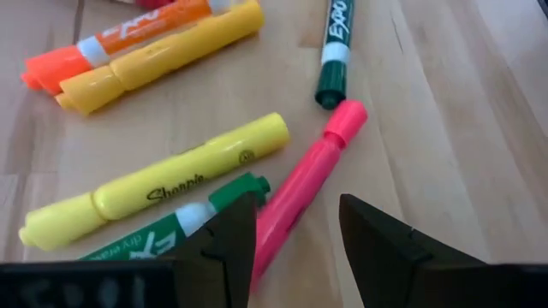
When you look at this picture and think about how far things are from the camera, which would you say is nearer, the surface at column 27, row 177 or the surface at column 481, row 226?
The closer one is the surface at column 27, row 177.
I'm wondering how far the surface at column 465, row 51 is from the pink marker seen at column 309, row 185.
It comes to 0.173 meters.
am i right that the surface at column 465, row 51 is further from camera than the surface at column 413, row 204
Yes
